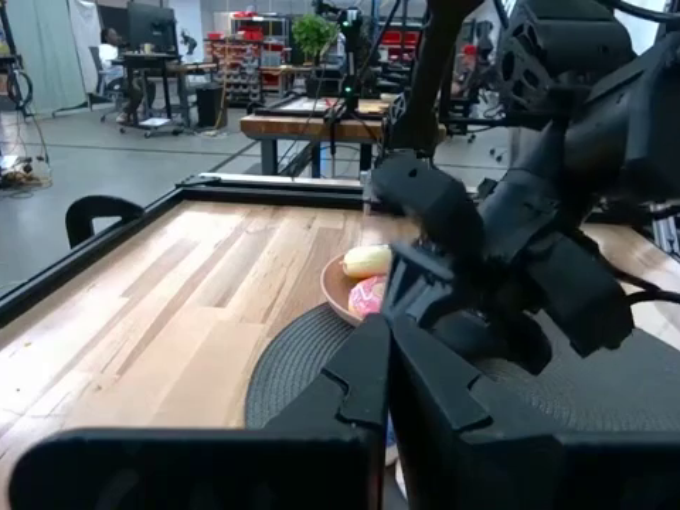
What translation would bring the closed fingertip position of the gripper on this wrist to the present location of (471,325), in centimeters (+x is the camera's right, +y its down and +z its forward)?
(6.7, 2.3, 16.9)

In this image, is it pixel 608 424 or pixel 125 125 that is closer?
pixel 608 424

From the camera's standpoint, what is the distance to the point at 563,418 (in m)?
0.308

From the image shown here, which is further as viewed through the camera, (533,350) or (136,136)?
(136,136)

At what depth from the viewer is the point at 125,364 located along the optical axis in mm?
360

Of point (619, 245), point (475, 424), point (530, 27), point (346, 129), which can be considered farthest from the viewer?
point (346, 129)

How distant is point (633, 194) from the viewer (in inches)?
8.17

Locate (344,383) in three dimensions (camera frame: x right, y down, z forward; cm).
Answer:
(0.1, 2.0, 7.0)

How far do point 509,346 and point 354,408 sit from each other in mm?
246

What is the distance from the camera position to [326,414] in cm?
6.1

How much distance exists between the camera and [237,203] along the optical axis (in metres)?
0.764

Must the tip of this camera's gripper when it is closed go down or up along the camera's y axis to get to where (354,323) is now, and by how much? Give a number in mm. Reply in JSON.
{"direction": "down", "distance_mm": 39}

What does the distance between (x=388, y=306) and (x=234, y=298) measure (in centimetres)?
23.7

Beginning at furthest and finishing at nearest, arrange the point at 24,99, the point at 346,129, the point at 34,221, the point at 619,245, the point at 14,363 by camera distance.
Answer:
the point at 24,99 → the point at 34,221 → the point at 346,129 → the point at 619,245 → the point at 14,363

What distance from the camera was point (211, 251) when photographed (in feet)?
1.912

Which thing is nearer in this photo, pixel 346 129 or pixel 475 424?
pixel 475 424

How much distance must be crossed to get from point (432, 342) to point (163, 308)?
0.411m

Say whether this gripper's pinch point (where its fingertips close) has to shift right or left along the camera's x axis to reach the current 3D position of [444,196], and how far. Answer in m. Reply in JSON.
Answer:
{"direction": "right", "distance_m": 0.035}

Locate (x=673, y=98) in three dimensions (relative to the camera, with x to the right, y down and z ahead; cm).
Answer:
(14.4, -6.7, 19.2)

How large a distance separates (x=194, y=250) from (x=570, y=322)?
0.465 metres

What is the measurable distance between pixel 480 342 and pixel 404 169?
0.399 feet

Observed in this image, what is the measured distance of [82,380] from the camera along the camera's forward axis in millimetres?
342

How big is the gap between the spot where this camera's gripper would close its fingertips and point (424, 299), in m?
0.150

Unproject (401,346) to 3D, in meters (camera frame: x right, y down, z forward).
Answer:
(0.012, 0.017, 0.085)

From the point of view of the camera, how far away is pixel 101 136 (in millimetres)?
4605

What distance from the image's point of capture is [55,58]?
451.8 centimetres

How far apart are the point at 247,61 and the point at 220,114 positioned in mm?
586
